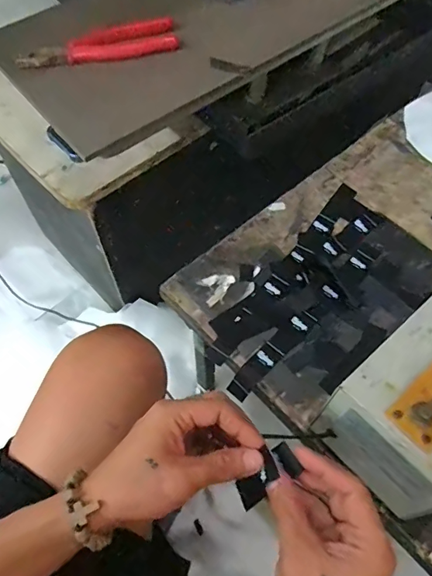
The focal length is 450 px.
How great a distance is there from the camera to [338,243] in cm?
59.9

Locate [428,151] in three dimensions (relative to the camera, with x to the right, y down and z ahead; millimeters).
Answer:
(316, -204, 678)

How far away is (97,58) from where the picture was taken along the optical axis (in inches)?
19.93

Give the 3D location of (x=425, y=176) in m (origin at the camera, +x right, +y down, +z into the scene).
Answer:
(0.304, -0.161, 0.659)

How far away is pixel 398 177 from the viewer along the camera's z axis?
25.93 inches

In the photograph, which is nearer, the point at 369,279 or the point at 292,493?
the point at 292,493

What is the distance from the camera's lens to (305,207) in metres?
0.622

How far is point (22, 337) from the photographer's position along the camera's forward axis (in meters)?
0.917

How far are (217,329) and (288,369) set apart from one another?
9.4 cm

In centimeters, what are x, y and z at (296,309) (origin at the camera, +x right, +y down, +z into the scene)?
(9.6, 2.7, 53.8)

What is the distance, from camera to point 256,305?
1.780ft

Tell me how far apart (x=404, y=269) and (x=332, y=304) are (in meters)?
0.113

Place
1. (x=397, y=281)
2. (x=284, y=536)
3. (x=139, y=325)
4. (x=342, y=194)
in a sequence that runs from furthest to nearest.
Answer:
(x=139, y=325)
(x=342, y=194)
(x=397, y=281)
(x=284, y=536)

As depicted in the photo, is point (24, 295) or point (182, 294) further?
point (24, 295)

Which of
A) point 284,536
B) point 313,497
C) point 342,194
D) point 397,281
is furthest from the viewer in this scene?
point 342,194

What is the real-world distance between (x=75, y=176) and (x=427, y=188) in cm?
49.6

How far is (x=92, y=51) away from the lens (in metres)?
0.508

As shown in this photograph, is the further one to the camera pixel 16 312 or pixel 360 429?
pixel 16 312

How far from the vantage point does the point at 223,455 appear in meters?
0.327

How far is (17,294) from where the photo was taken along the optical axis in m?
0.948

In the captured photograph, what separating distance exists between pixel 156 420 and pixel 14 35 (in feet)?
1.701

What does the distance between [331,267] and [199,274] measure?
17.1cm

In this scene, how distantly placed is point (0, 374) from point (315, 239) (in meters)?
0.682
